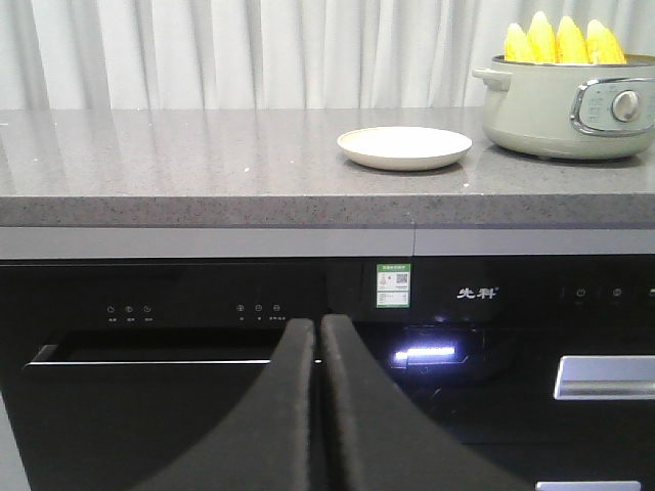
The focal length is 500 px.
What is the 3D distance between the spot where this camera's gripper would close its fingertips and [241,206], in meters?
0.52

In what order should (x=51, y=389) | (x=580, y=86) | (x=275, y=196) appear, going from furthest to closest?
(x=51, y=389)
(x=580, y=86)
(x=275, y=196)

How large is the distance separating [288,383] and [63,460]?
0.85 metres

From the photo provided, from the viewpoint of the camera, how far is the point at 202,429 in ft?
2.46

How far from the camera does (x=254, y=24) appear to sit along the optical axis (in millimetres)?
1150

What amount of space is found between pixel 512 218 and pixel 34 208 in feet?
1.92

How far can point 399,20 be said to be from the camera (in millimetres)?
1131

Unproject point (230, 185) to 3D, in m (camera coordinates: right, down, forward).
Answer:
(-0.110, -0.051, 0.660)

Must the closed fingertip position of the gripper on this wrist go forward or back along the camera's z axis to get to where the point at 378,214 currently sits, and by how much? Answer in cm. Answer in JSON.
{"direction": "forward", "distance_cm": 50.4}

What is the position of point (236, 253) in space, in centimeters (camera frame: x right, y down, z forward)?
(-10.1, 3.7, 65.7)

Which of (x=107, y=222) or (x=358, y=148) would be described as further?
(x=358, y=148)

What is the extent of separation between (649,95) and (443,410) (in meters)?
0.51

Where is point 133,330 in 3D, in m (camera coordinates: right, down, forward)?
(-0.249, 0.146, 0.702)

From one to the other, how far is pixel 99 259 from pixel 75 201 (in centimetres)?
8.2

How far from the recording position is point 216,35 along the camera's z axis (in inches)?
45.15

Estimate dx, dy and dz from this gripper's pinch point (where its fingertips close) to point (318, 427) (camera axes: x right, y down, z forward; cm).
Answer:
(0.1, 2.8, 2.5)

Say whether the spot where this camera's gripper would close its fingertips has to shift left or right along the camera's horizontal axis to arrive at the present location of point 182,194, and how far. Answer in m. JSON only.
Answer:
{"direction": "left", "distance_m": 0.165}

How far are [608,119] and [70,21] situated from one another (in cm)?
111.5

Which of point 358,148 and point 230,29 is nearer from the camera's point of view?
point 358,148

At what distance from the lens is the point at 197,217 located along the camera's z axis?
0.63 metres

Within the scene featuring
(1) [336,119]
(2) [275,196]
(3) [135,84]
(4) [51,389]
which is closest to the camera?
(2) [275,196]

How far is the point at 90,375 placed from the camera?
2.360 feet

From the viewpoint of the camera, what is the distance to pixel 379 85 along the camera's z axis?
3.862 feet

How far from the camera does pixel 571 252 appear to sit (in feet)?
2.13

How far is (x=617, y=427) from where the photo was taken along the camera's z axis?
0.75 m

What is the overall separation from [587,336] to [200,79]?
954 mm

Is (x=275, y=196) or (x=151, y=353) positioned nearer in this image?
(x=275, y=196)
